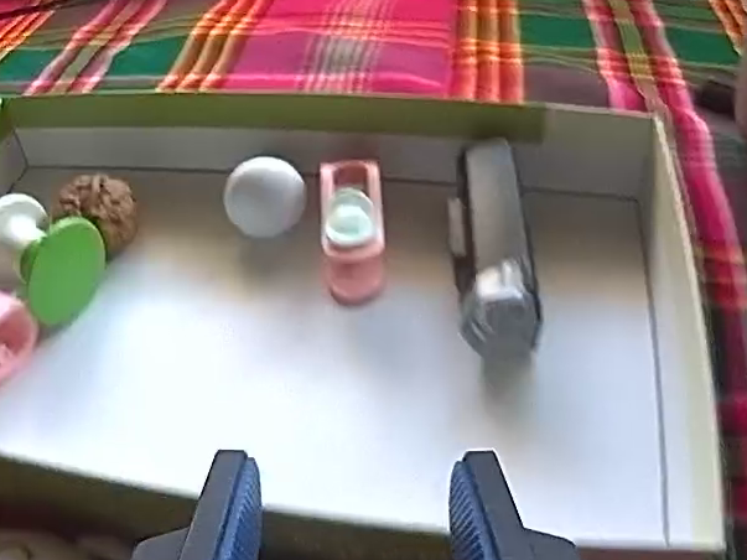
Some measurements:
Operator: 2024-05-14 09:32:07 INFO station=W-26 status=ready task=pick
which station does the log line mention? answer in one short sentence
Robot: The log line mentions station W-26.
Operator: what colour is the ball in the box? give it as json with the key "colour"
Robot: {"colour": "white"}
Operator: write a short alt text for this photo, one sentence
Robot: A robot gripper reaches toward a shallow box of small objects resting on a colourful plaid cloth.
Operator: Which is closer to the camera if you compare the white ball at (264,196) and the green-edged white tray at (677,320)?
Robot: the green-edged white tray
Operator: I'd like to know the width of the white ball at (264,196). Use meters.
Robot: 0.026 meters
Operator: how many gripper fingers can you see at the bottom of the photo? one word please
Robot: two
